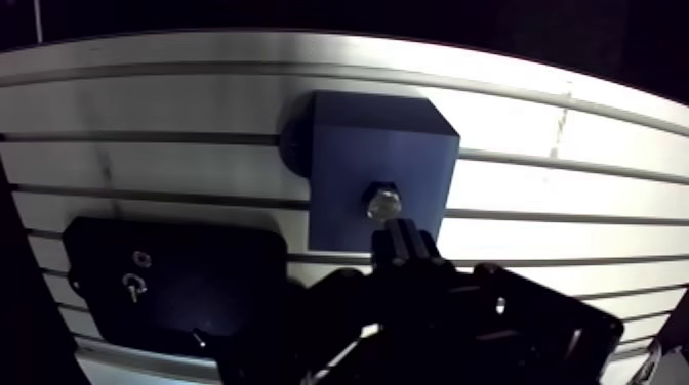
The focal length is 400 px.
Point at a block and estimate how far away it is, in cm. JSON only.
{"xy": [381, 164], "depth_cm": 19.6}
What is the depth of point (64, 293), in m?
0.34
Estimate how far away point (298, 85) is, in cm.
24.5
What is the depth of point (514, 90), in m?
0.25
